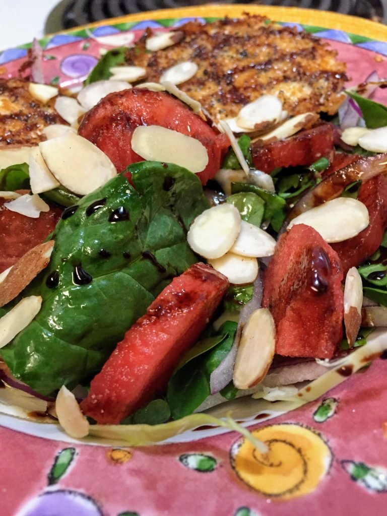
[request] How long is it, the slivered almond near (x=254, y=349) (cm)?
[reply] 2.2 centimeters
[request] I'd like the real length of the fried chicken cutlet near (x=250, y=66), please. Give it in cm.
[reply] 8.5 centimeters
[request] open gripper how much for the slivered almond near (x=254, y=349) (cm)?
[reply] 0.9 centimeters
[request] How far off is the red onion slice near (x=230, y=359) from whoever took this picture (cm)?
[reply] 19.1 centimeters
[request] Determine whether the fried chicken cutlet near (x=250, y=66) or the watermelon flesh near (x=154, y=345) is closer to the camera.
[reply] The watermelon flesh
